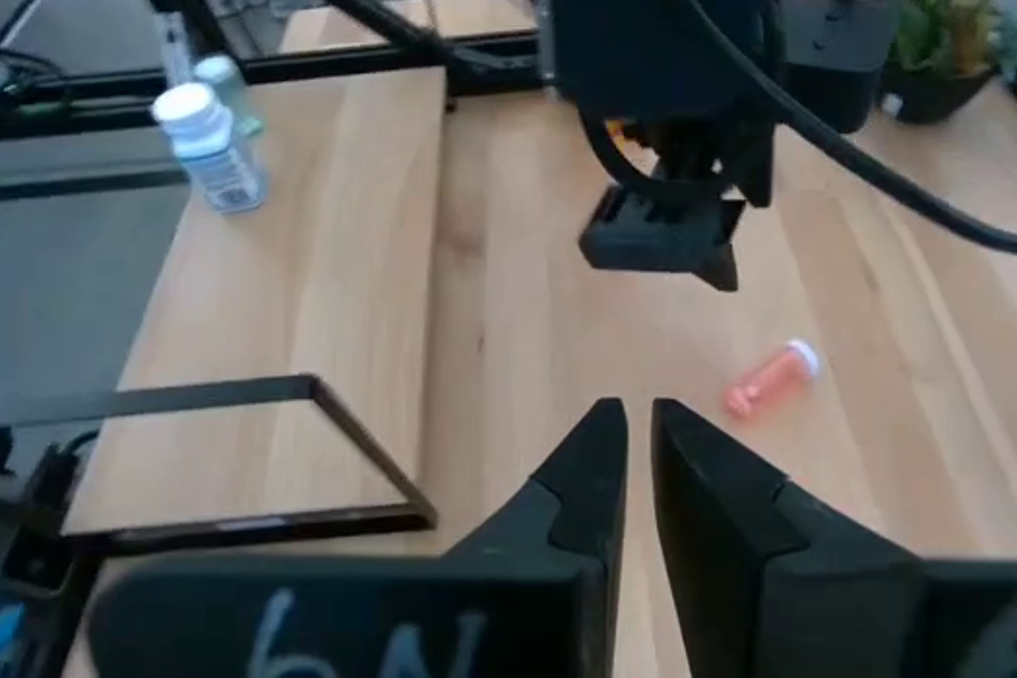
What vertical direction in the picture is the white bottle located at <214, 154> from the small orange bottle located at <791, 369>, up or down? up
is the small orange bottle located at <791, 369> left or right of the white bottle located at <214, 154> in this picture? right
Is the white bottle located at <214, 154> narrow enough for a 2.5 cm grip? No.
